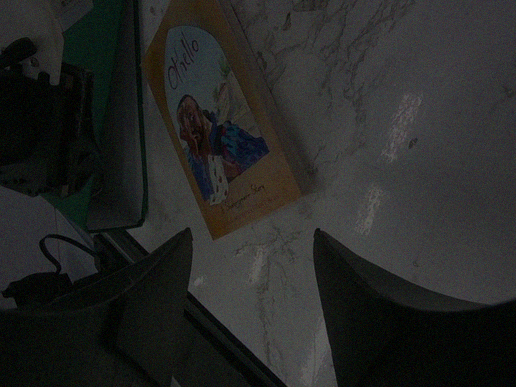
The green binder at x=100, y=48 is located 29 centimeters from the end effector's fingertips.
